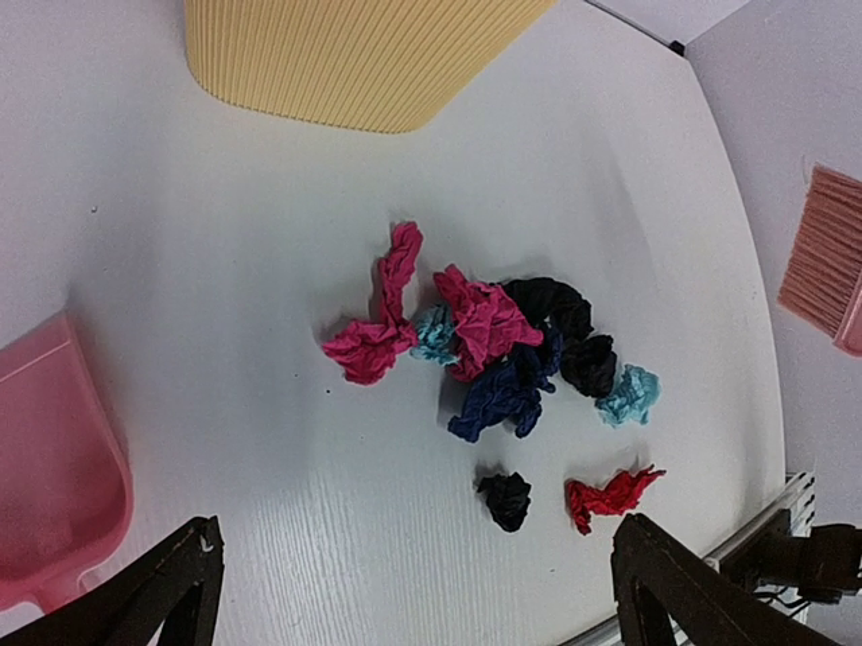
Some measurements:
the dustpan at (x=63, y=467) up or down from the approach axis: down
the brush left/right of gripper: right
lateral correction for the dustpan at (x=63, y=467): left
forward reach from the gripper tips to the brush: 17.8 cm
